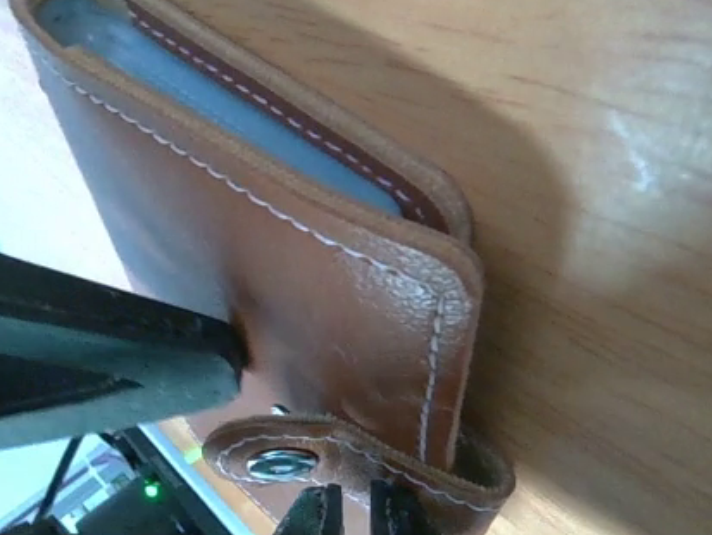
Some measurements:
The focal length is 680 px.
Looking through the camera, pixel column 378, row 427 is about 87 mm away.
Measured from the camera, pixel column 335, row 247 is 68 mm away.
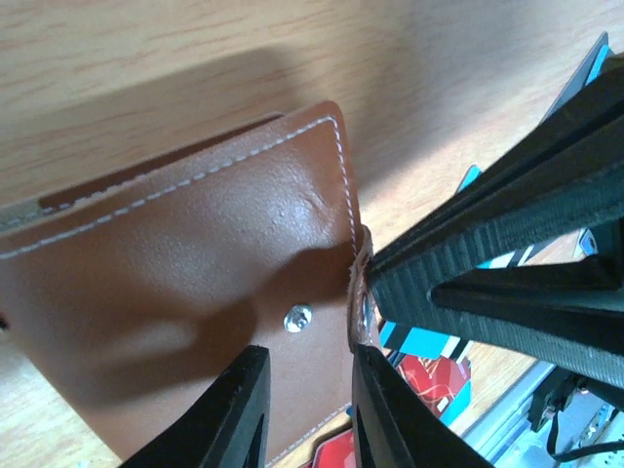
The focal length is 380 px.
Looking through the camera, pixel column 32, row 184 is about 72 mm away.
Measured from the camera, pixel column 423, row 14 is 110 mm away.
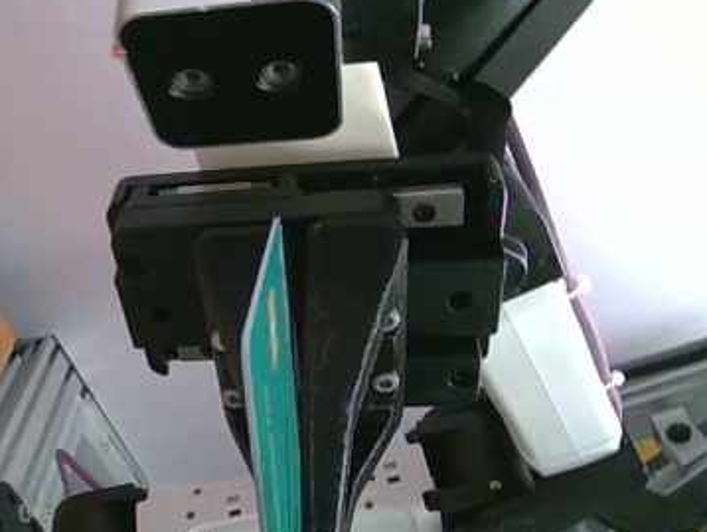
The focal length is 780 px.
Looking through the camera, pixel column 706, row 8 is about 677 mm away.
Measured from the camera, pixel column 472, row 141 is 275 mm away.
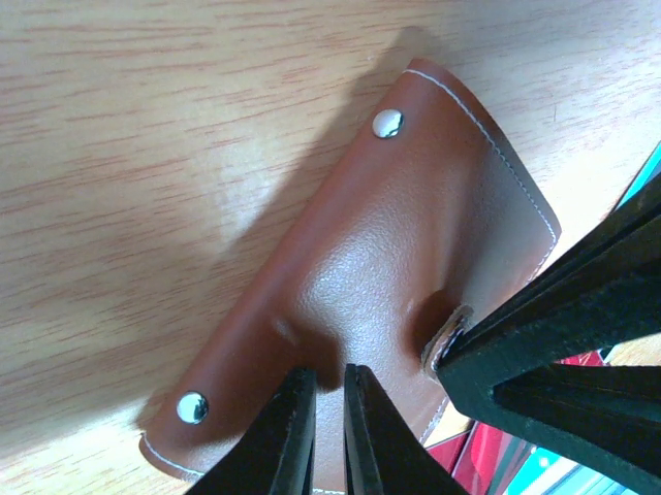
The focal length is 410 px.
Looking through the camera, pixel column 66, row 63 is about 61 mm away.
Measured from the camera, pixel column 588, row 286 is 67 mm away.
